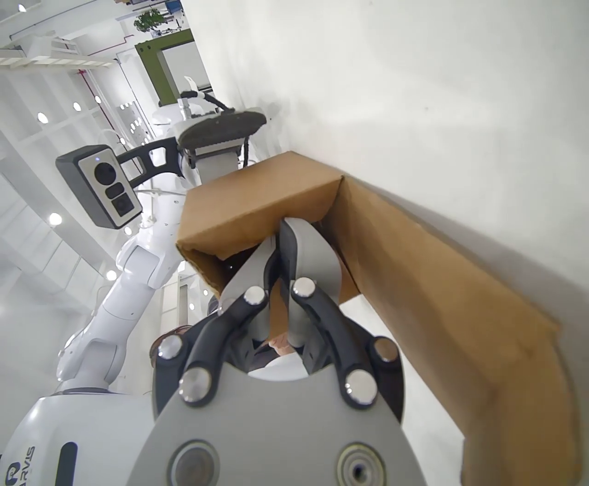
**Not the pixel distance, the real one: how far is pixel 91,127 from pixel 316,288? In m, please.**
7.985 m

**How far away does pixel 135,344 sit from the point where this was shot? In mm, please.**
4182 mm

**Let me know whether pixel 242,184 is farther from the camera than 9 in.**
no

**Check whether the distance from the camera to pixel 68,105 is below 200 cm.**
no

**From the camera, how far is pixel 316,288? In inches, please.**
3.3 in

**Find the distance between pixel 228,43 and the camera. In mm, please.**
199 mm

